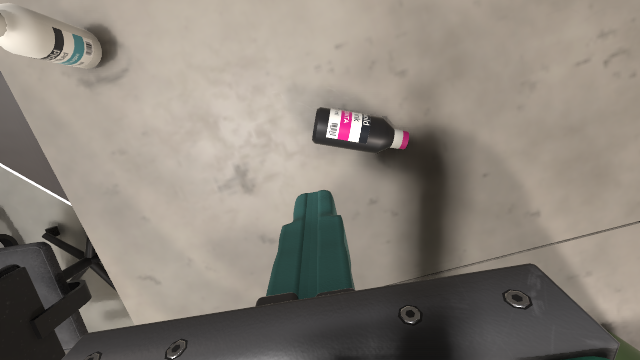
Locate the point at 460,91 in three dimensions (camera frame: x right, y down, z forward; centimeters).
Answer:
(22.3, -14.1, 42.7)

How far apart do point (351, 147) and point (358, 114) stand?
0.049 m

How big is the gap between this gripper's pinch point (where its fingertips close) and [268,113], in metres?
0.320

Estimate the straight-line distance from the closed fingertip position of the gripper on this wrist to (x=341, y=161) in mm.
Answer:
307

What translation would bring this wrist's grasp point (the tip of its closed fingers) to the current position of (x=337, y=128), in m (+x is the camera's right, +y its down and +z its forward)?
(0.027, -0.089, 0.233)

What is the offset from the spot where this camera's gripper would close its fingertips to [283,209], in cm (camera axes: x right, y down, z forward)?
(-6.3, 3.7, 32.1)

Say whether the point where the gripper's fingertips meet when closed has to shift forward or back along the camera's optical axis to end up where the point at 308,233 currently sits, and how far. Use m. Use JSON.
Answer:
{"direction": "back", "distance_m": 0.040}

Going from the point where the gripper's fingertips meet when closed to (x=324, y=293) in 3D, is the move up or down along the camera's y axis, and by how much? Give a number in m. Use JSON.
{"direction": "down", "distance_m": 0.018}

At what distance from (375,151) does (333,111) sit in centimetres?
8.7

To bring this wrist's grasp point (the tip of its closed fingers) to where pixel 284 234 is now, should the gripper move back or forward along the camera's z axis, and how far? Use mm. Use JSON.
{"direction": "back", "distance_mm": 38}

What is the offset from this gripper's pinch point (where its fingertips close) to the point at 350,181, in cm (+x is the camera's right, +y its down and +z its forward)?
(5.4, -1.3, 30.9)

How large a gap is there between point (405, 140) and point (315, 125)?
0.137 meters

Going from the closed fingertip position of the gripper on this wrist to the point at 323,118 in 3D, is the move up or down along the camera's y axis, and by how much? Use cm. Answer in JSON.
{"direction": "up", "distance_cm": 10.4}

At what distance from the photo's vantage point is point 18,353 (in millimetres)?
817

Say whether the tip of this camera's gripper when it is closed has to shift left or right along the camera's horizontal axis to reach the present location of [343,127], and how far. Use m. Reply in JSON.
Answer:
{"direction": "right", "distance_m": 0.035}

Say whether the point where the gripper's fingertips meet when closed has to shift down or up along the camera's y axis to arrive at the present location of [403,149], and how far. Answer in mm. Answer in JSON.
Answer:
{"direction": "up", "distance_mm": 66}

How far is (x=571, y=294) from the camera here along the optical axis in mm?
507

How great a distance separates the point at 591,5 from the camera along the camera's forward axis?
39.8cm

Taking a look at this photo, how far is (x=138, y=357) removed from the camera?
2.30 inches

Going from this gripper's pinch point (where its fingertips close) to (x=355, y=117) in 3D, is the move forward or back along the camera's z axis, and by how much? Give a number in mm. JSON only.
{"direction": "forward", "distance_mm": 239}
